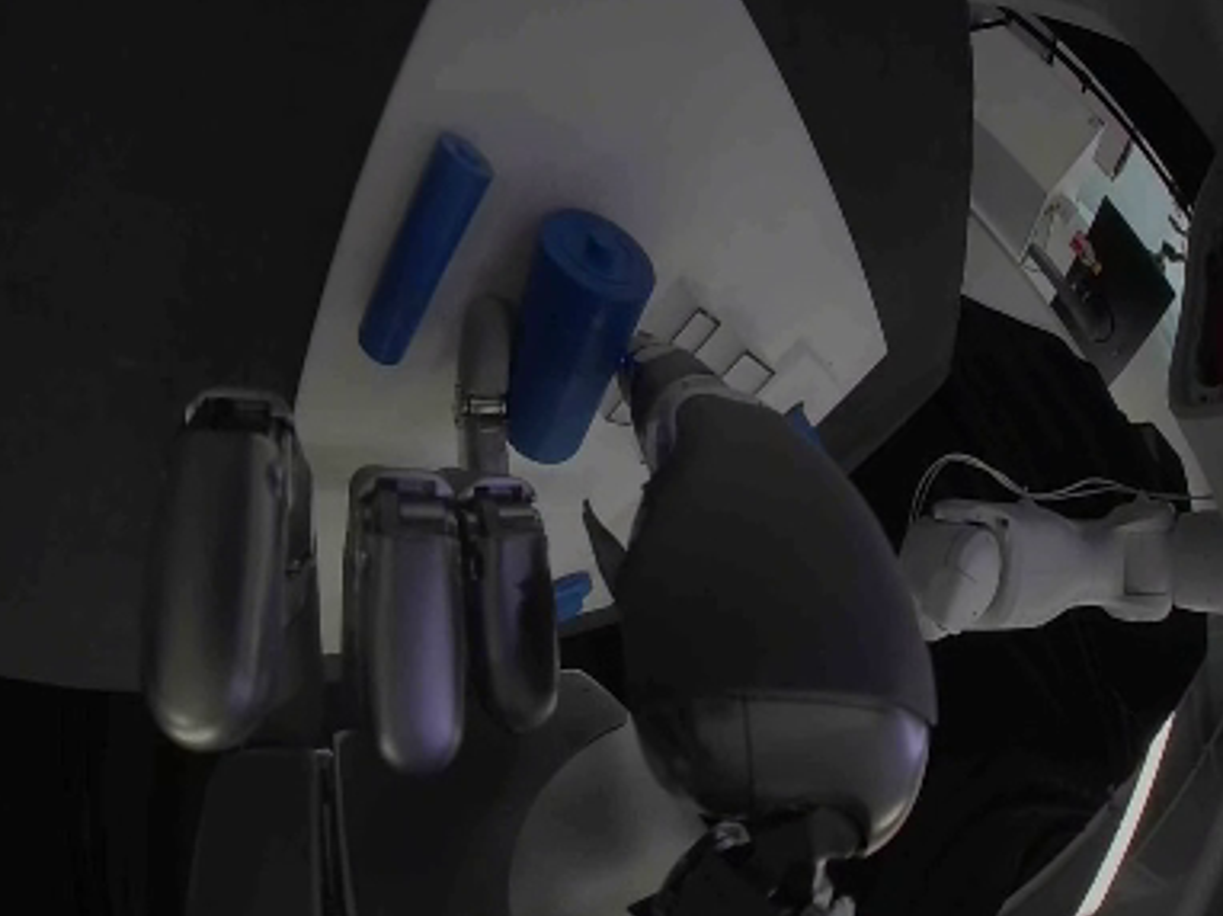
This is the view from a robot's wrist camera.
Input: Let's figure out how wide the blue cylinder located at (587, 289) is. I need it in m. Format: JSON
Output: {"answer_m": 0.028}
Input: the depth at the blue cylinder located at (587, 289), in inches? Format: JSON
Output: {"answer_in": 3.9}
